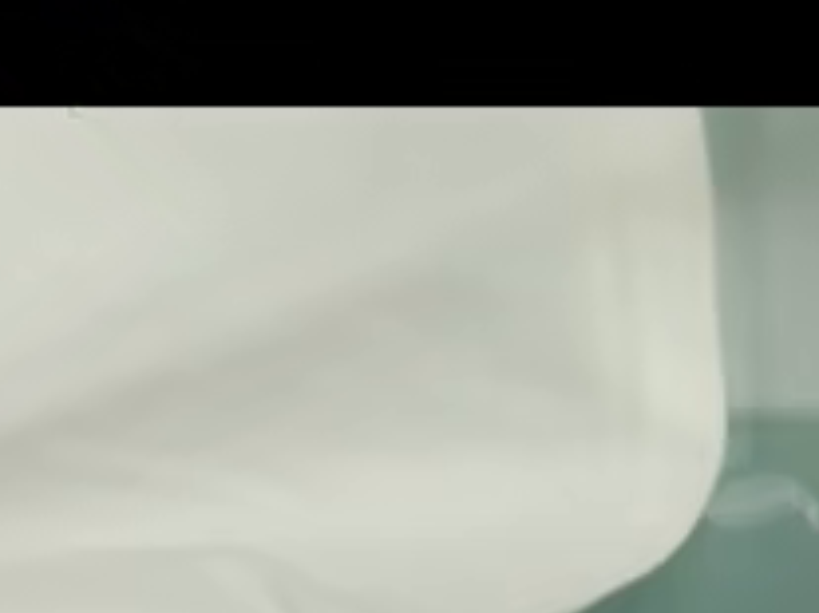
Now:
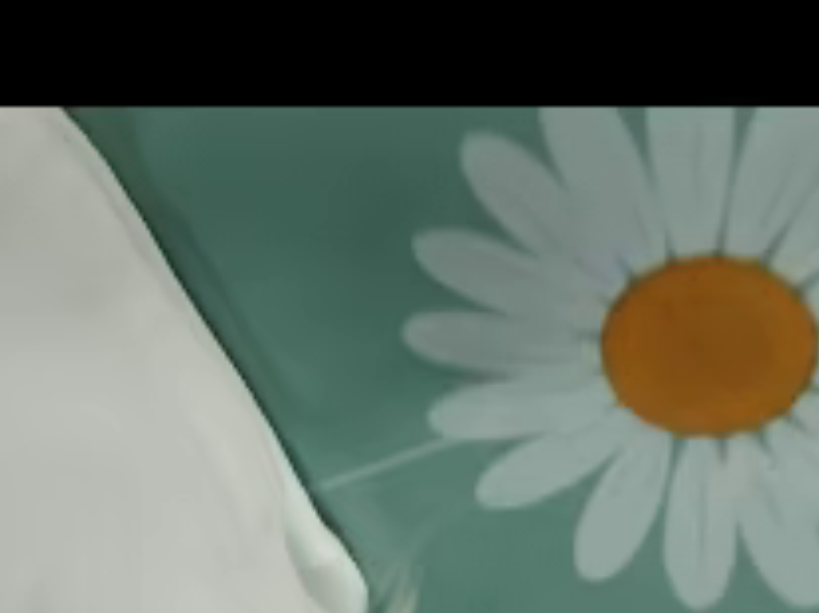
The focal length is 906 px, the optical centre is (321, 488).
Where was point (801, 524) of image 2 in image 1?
out of view
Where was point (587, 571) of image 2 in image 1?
out of view
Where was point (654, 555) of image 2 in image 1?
out of view
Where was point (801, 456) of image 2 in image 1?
out of view
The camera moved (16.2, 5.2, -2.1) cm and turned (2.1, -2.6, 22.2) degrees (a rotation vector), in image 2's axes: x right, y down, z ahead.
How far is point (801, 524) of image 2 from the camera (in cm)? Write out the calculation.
In image 1: out of view, so can't triangulate
Depth by eye ~ 20.1 cm
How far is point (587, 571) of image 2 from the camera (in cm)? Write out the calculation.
In image 1: out of view, so can't triangulate
Depth by eye ~ 23.2 cm
